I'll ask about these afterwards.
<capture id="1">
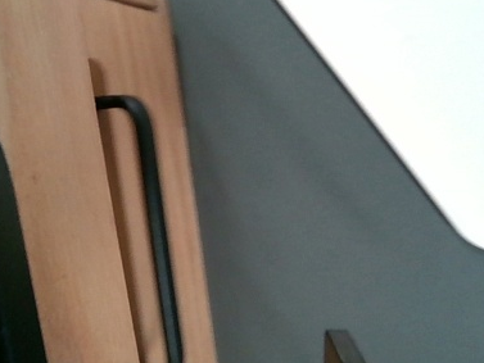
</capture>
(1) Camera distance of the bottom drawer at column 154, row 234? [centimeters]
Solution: The depth is 27.6 cm.
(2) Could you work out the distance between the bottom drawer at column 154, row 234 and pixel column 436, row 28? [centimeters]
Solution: Roughly 22.3 cm in a straight line.
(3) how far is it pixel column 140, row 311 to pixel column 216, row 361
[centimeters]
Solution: ~15.4 cm
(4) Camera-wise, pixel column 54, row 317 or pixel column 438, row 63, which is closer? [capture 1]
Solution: Pixel column 54, row 317 is closer.
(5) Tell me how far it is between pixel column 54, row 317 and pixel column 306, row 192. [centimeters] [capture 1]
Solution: 22.0 cm
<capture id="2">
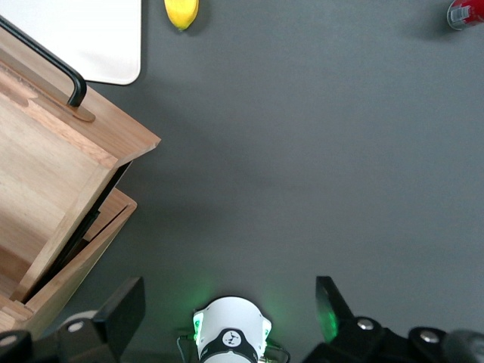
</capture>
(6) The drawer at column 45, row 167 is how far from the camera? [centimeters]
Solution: Approximately 37.5 cm.
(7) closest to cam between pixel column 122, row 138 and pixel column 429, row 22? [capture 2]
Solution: Pixel column 122, row 138 is the nearer one.
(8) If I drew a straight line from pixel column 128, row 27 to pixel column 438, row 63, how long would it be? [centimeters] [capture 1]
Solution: Straight line: 20.3 cm.
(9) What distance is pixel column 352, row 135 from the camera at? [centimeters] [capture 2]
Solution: 57.2 cm.
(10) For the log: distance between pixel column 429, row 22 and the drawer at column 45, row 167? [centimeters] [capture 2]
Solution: Around 65.4 cm, point to point.
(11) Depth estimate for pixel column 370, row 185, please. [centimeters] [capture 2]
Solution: About 60.5 cm.
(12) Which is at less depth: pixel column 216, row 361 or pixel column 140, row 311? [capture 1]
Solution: Pixel column 140, row 311, it seems.
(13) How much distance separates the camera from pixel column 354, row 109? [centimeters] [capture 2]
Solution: Roughly 55.6 cm.
